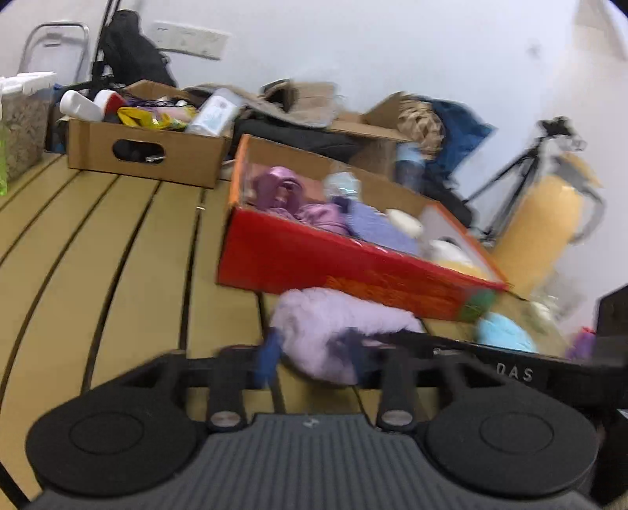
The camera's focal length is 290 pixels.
Let me check the distance from the surface at 389,355 to the surface at 338,137. Report lengths in cm. Tell me briefly.
About 43 centimetres apart.

Please compute the straight-line distance between the surface at 245,425 and the surface at 397,473. Report lengths in cm. Tell me briefly.
About 4 centimetres.

Depth reading at the surface at 245,425? Report lengths in cm. Tell me briefly.
Maybe 6 centimetres.

How far away from the viewer does the surface at 389,355 sit? Report lengths in cm. Tell me briefly.
10 centimetres from the camera.

How far away does the surface at 397,473 sit from the point where this was shot? Report lengths in cm. Tell me briefly.
Estimated at 4 centimetres.

